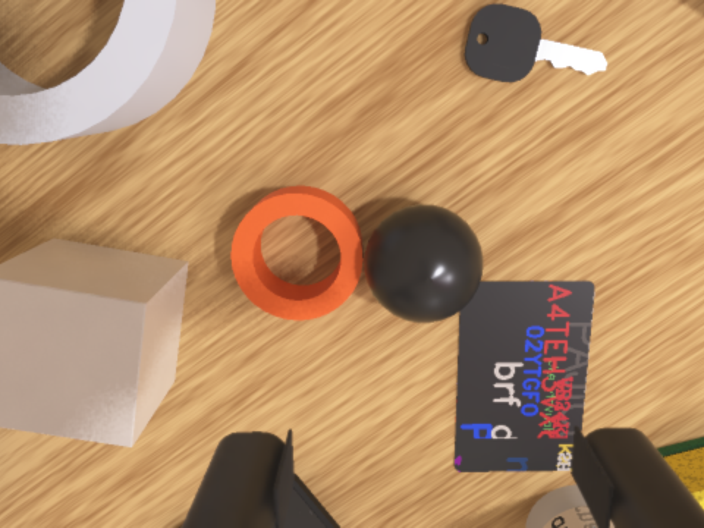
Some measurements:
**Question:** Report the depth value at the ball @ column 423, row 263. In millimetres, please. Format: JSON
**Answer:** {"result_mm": 211}

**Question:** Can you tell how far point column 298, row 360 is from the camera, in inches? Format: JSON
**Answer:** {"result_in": 10.5}

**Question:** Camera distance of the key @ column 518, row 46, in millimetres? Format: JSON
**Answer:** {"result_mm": 229}

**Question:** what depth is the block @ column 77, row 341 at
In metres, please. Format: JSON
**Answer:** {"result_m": 0.210}

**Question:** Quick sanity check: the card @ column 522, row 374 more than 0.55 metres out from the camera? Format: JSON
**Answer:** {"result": false}

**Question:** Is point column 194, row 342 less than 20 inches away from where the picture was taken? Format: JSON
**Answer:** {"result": true}

